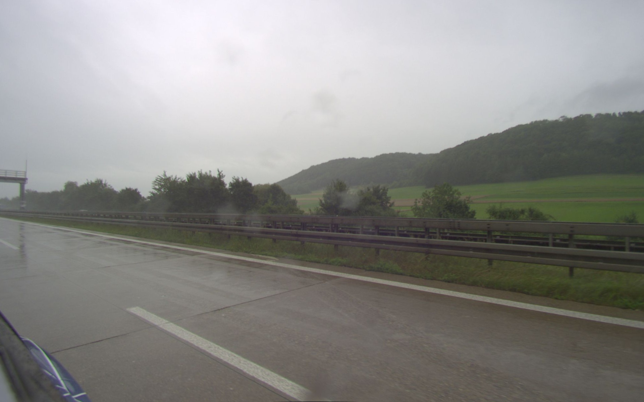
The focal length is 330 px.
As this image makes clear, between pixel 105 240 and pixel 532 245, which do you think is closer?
pixel 532 245

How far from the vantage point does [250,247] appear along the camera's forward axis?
11462 millimetres

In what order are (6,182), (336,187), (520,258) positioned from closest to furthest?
1. (520,258)
2. (336,187)
3. (6,182)

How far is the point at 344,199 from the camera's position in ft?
133

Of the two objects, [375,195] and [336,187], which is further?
[375,195]

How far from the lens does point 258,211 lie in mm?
51963

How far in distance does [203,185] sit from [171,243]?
49.1 m

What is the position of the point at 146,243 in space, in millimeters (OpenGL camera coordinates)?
(-7863, -1935, -15450)

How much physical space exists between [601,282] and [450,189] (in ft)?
180

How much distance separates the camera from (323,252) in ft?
29.1

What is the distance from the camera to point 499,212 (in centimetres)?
2975

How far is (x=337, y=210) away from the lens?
39.9m

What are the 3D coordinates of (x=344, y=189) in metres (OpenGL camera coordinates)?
(3.40, 1.24, -41.44)

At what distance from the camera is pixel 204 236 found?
13.1m

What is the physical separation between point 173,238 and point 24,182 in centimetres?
5368

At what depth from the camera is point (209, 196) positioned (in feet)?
195

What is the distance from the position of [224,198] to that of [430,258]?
5139 centimetres

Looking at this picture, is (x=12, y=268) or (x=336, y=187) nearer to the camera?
(x=12, y=268)

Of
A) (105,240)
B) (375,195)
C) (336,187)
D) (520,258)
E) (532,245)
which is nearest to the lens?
(520,258)

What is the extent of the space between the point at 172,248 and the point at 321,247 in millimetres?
7051

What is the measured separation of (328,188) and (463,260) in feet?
115

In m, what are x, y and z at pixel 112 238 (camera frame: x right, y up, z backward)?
(-11.32, -2.07, -18.49)

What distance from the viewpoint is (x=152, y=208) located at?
7288cm
